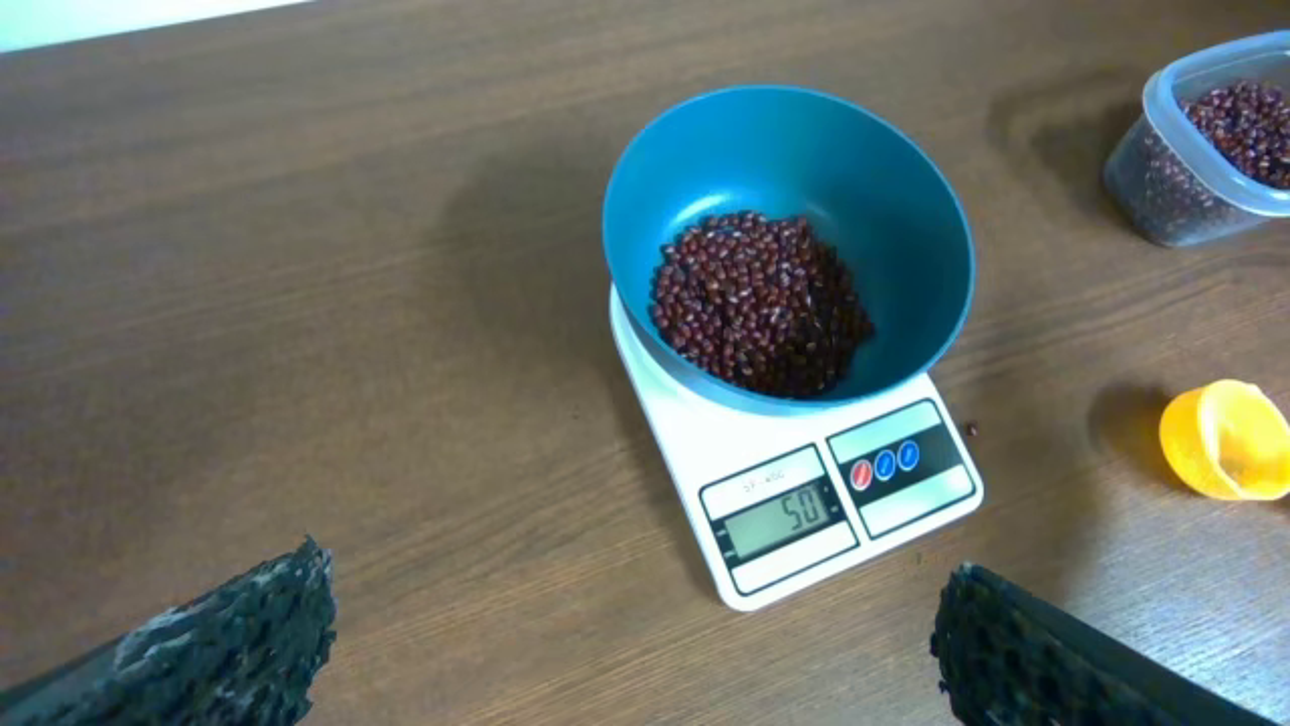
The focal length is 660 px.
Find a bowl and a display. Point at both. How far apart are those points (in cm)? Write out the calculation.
Bowl: pixel (777, 150), depth ≈ 35.1 cm
Display: pixel (787, 515), depth ≈ 32.6 cm
Gap across the image ≈ 19.0 cm
Depth gap = 35.1 − 32.6 = 2.5 cm
Straight-line distance = √(gap across the image² + depth gap²) = √(19.0² + 2.5²) = 19.2 cm
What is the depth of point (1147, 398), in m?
0.394
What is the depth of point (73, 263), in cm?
36.8
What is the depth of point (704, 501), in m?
0.322
